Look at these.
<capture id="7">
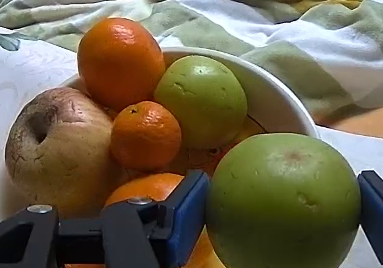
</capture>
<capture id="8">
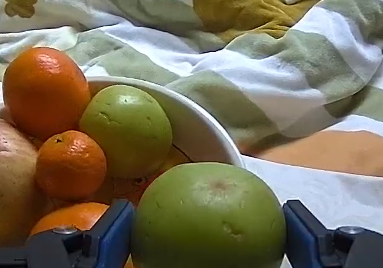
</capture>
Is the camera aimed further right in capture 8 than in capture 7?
Yes.
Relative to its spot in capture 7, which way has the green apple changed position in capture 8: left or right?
Left.
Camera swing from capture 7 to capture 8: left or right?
Right.
